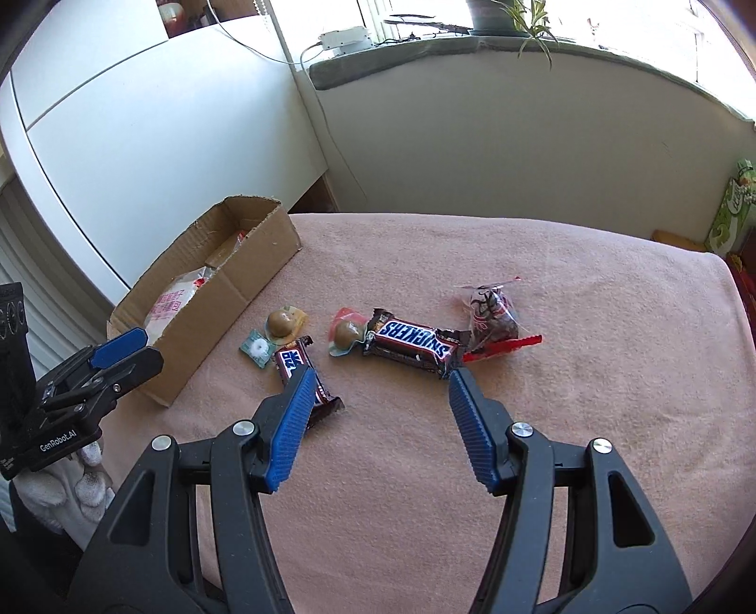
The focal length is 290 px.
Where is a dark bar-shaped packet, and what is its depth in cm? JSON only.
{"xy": [437, 350], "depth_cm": 19.4}
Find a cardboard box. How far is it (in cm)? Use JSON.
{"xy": [271, 242], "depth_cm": 29.4}
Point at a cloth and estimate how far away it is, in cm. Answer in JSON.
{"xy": [382, 519], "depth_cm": 14.1}
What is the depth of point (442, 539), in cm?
12.4
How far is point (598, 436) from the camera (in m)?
0.13
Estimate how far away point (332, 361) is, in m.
0.23
